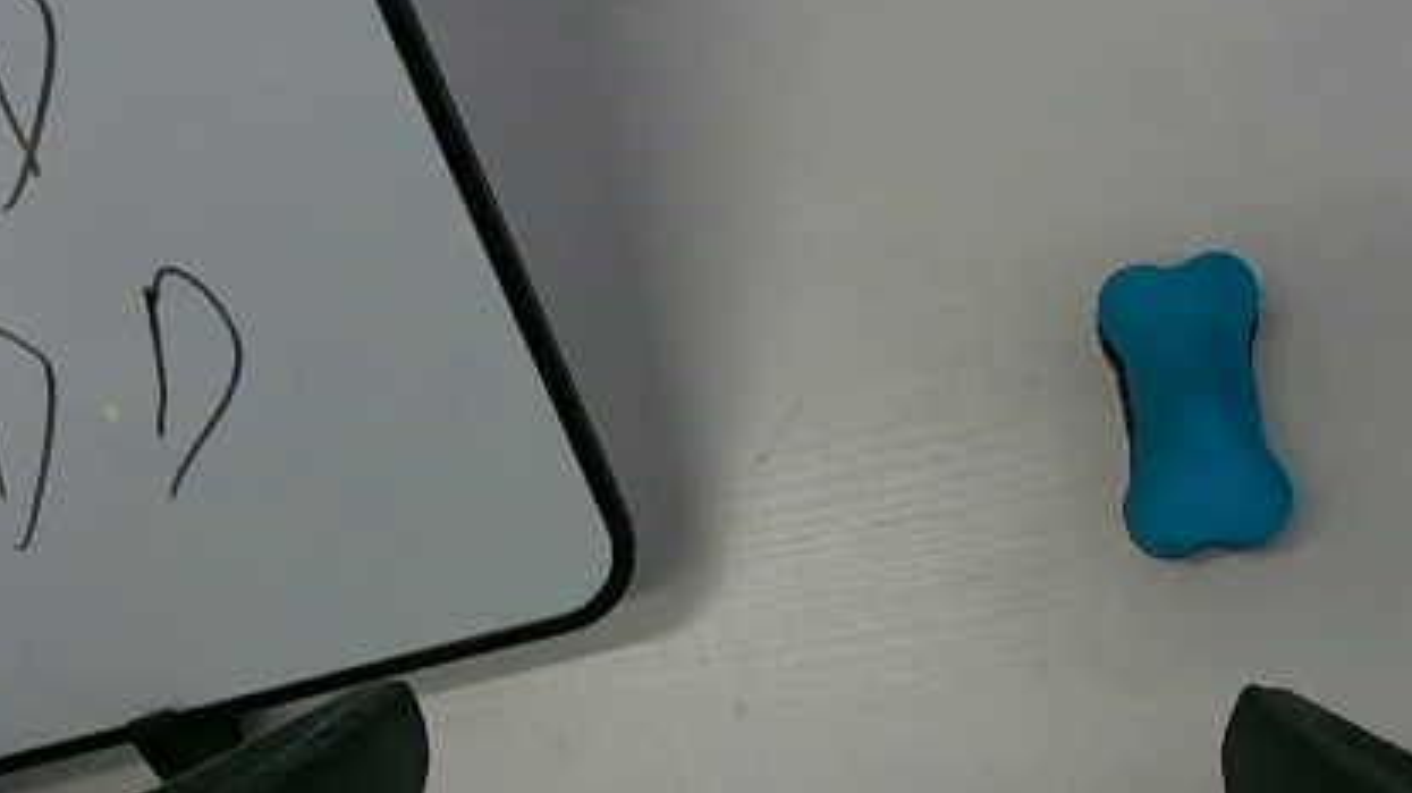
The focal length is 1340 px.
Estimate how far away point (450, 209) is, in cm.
29.4
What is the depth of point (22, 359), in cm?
31.7
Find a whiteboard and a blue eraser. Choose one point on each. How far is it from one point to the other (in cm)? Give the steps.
Whiteboard: pixel (154, 379), depth ≈ 31.8 cm
Blue eraser: pixel (1212, 488), depth ≈ 31.4 cm
Offset in the image plane ≈ 25.2 cm
Depth offset = 31.8 − 31.4 = 0.4 cm
Total distance = √(offset in the image plane² + depth offset²) = √(25.2² + 0.4²) = 25.2 cm
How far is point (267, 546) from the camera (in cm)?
33.7
